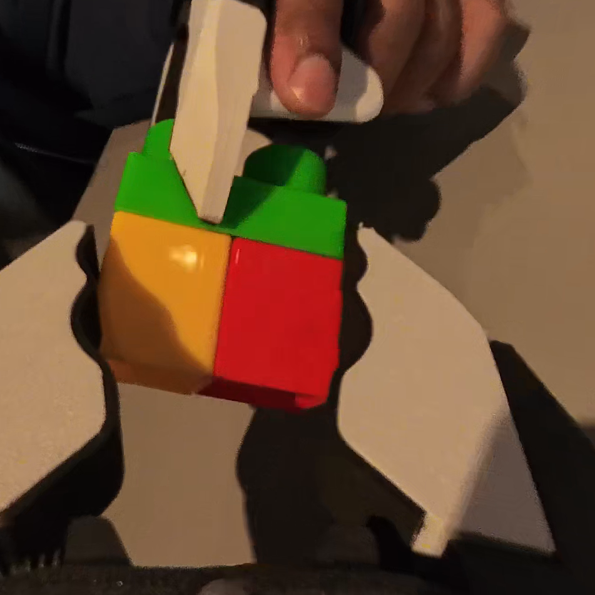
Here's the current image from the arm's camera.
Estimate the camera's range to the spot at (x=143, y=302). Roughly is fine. Approximately 11 cm.
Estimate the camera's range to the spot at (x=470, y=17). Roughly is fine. Approximately 18 cm.
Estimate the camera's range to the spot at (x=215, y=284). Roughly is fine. Approximately 12 cm.
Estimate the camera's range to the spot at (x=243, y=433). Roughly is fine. Approximately 21 cm.
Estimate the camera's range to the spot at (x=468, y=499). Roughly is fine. Approximately 7 cm.
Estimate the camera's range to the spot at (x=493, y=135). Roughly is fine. Approximately 22 cm.
